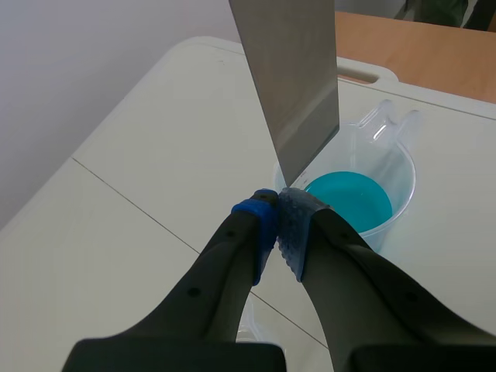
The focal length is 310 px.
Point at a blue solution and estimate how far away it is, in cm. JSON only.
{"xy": [353, 194], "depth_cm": 26.9}
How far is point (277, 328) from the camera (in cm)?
25.2
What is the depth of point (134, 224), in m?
0.349
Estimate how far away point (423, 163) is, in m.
0.281
